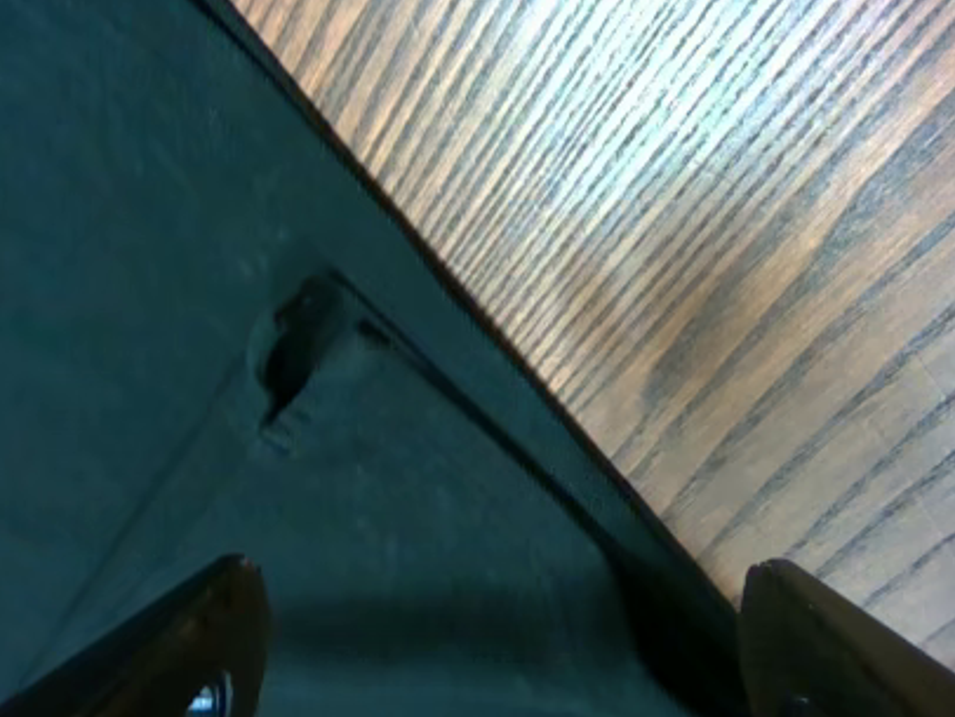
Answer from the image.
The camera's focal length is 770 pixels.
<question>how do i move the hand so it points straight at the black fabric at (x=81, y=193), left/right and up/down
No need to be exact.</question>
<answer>Left: 115 mm / up: 17 mm.</answer>
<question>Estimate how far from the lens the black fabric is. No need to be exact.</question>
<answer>Approximately 205 mm.</answer>
